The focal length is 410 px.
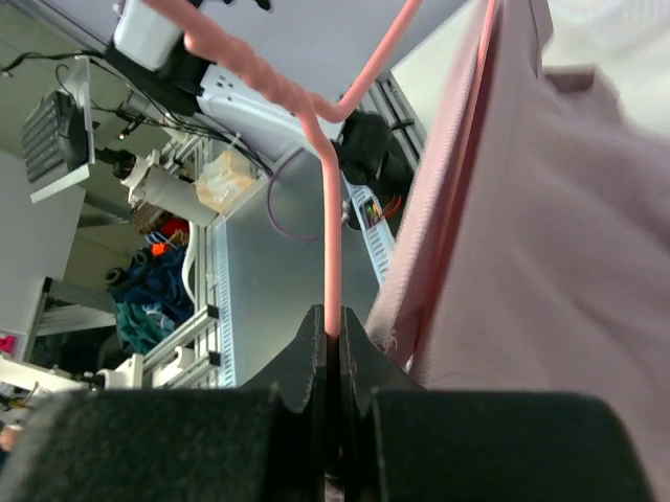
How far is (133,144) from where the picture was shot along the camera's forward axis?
151.0 cm

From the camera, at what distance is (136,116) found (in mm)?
800

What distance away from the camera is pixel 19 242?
2.114m

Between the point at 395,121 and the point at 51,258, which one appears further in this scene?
the point at 51,258

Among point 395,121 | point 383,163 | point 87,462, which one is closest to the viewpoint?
point 87,462

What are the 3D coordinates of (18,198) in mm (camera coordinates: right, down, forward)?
(-1731, -310, 2185)

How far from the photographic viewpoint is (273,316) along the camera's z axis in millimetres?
747

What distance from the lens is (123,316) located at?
4.368ft

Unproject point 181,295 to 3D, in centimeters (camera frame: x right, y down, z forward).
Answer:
(-49.7, 12.6, 128.9)

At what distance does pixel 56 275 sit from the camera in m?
2.213

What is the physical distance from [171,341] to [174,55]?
0.629 meters

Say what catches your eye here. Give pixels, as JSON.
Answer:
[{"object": "hanger", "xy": [331, 241]}]

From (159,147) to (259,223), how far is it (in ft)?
2.987

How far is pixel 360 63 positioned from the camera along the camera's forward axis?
0.819 meters

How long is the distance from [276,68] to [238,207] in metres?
0.339

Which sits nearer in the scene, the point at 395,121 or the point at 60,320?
the point at 395,121

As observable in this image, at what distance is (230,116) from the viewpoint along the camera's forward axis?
1.837ft

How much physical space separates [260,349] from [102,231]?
3.042m
